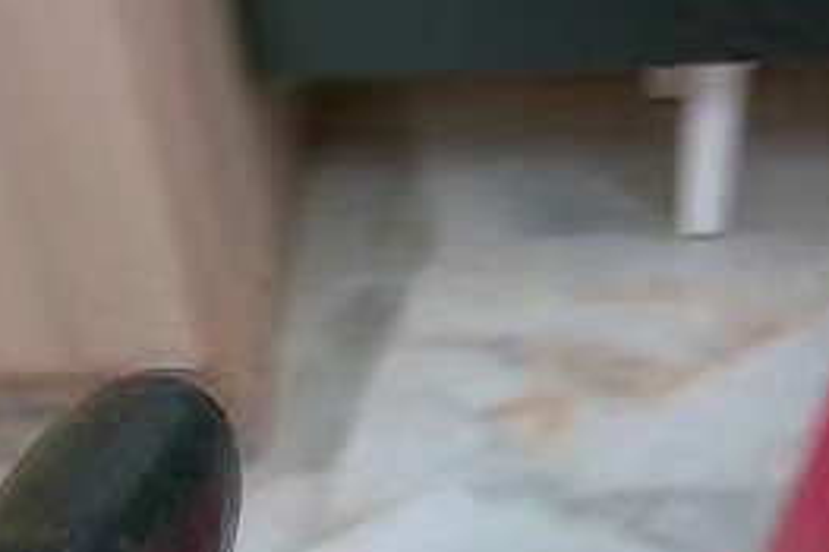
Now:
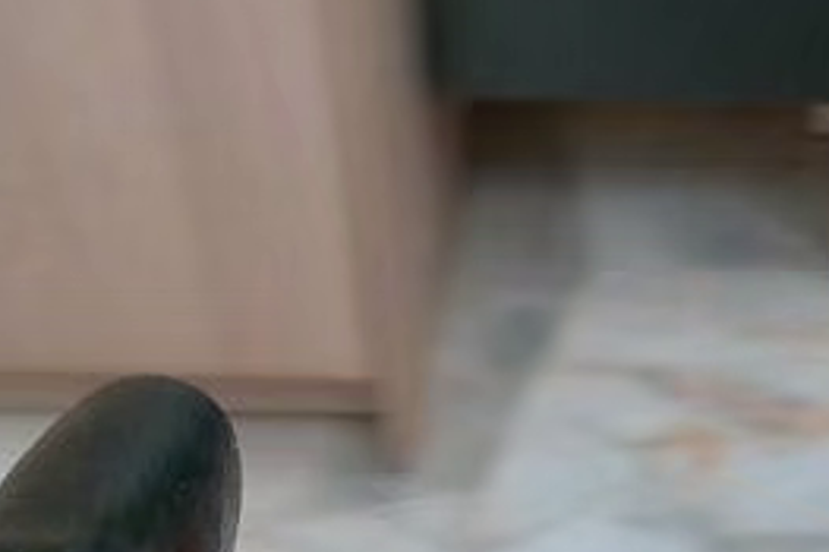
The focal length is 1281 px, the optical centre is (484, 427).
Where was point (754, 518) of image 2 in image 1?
[602, 478]
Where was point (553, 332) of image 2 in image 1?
[399, 309]
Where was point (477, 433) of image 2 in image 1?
[326, 414]
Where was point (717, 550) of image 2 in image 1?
[566, 511]
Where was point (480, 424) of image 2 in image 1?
[329, 404]
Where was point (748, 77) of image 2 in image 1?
[566, 45]
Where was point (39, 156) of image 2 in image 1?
out of view
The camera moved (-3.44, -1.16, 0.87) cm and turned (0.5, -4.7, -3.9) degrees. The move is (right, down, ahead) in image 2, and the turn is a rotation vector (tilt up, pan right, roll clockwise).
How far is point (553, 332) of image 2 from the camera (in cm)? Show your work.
Match in image 1: (399, 309)
Lens distortion: small
Without the rotation = (399, 309) rotated by (-0.5, 4.7, 3.9) degrees = (512, 319)
Shift in x = 512 - 553 = -41 px
Pixels from centre = 512 - 484 = 28 px
Depth = (focal length * move right - pixels from centre * move ahead) / shift = (1281 * (-3.44) - 28 * 0.87) / (-41) = (-4406.64 - 24.36) / (-41) = -4431 / (-41) = 108.1 cm
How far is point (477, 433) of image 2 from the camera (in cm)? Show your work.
Match in image 1: (326, 414)
Lens distortion: small
Without the rotation = (326, 414) rotated by (-0.5, 4.7, 3.9) degrees = (433, 418)
Shift in x = 433 - 477 = -44 px
Pixels from centre = 433 - 484 = -51 px
Depth = (focal length * move right - pixels from centre * move ahead) / shift = (1281 * (-3.44) - (-51) * 0.87) / (-44) = (-4406.64 - (-44.37)) / (-44) = -4362.27 / (-44) = 99.1 cm
